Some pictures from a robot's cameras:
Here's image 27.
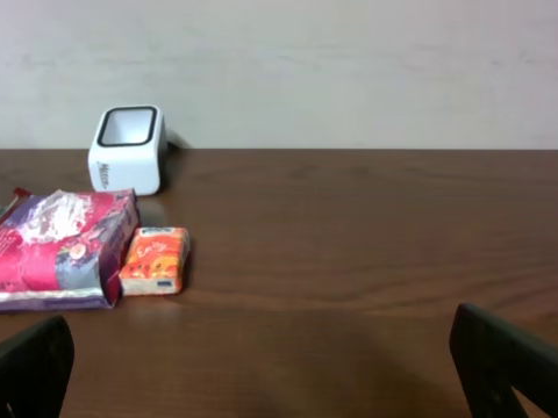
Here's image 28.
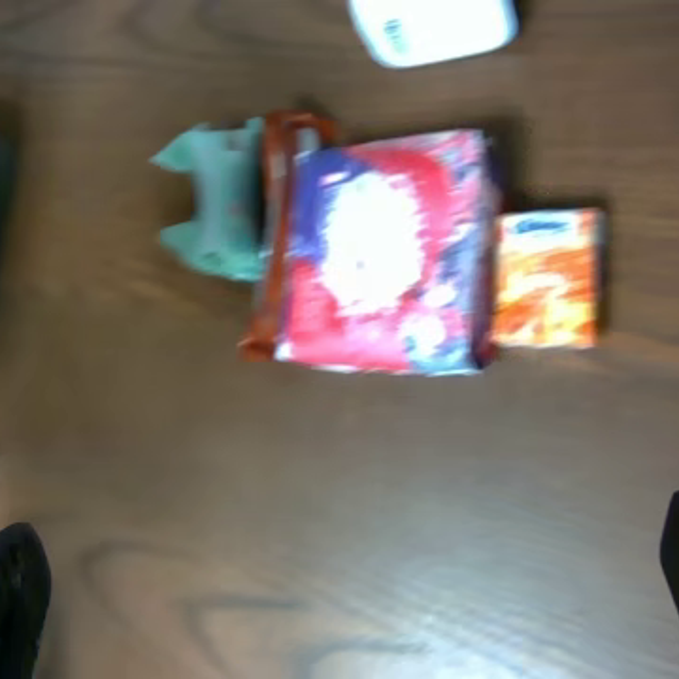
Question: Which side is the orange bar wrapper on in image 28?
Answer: right

